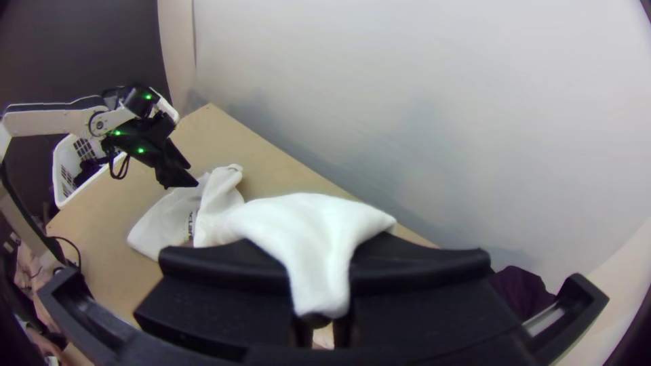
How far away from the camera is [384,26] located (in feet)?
1.42

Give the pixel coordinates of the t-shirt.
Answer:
(305, 217)

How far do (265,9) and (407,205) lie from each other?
71.8cm

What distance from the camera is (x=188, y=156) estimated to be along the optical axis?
56.5 centimetres

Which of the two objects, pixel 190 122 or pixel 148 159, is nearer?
pixel 148 159

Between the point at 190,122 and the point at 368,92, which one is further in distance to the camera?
the point at 190,122

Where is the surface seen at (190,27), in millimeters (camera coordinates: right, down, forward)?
(-631, -599, 833)

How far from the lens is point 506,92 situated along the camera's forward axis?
347 millimetres

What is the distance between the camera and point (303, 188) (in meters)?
0.56

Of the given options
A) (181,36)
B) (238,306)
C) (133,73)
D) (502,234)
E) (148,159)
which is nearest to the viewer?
(238,306)

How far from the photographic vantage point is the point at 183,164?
0.44 metres

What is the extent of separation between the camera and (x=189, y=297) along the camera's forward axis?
3.5 cm

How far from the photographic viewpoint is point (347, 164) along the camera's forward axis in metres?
0.71

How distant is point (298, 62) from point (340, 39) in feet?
0.51

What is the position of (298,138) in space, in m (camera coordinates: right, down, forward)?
(-0.094, -0.056, 0.779)

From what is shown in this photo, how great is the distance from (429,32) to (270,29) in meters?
0.45

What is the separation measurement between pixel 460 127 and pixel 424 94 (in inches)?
4.35

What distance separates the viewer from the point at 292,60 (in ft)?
2.04
